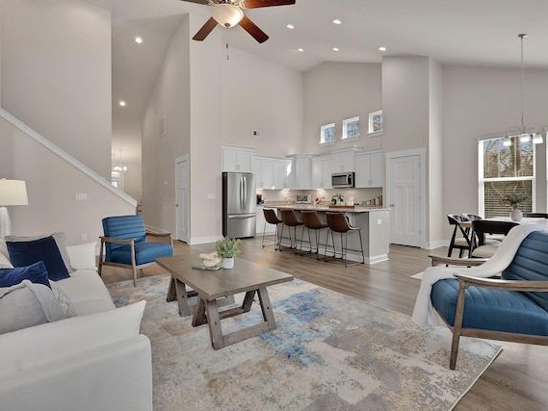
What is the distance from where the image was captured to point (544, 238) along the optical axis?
6.78ft

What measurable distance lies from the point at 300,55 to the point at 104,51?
16.7 ft

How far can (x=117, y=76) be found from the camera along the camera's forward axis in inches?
363

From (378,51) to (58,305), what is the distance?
7.22m

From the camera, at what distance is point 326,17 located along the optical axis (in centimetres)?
542

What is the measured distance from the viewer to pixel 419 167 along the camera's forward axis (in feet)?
20.5

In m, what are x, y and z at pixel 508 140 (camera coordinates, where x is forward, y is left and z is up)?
(4.70, -3.71, 1.03)

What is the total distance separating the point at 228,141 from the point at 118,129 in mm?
5826

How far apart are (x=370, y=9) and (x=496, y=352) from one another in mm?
4642

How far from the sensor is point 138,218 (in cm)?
438

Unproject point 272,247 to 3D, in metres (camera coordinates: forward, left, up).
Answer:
(6.57, 0.04, -0.93)

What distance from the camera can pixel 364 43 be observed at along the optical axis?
20.4 ft

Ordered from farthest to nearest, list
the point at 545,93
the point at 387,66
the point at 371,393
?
the point at 387,66 > the point at 545,93 > the point at 371,393

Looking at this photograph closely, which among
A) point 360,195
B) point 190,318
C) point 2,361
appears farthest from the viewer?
point 360,195

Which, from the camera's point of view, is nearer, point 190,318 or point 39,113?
point 190,318

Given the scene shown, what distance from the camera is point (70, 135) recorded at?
630cm

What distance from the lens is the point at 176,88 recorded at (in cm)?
778

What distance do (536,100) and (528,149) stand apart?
33.4 inches

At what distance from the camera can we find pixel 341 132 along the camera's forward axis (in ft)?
29.2

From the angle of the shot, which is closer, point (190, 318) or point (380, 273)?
point (190, 318)

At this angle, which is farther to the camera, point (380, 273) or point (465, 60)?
point (465, 60)

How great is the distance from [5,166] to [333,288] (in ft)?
18.2

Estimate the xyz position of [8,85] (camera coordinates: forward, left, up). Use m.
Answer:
(5.74, 5.08, 2.30)
